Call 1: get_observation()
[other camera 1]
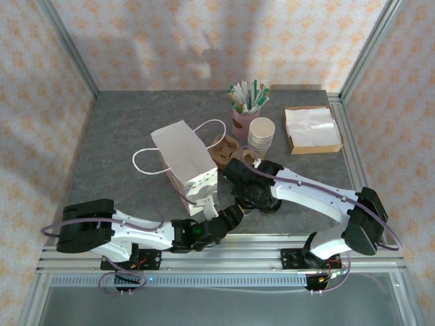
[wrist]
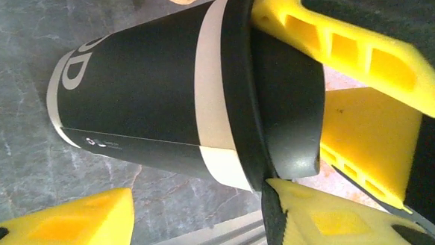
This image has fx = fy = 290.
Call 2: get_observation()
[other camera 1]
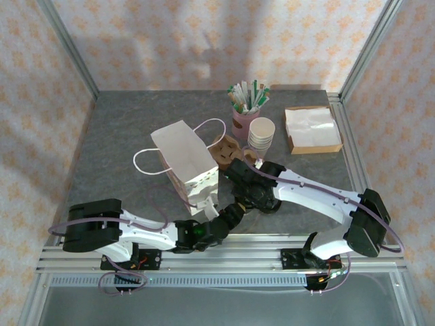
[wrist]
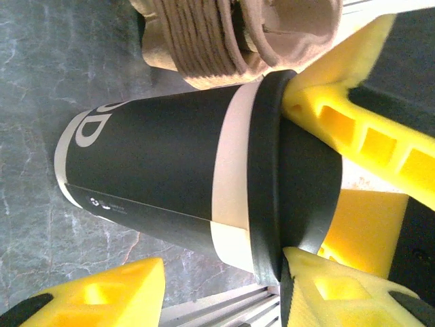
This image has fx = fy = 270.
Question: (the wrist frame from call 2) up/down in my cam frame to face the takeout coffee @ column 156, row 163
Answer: Up

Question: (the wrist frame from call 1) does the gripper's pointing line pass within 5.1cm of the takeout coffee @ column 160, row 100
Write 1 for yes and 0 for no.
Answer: 1

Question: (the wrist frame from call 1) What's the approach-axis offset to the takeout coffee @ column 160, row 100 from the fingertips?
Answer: 2.1cm

